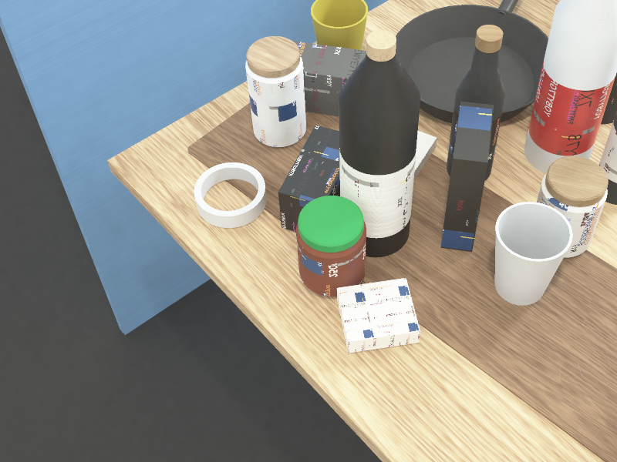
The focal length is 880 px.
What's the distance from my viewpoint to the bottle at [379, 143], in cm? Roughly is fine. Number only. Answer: 94
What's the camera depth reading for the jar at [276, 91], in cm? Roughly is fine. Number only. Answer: 113
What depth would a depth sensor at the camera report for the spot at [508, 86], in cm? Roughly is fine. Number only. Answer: 128
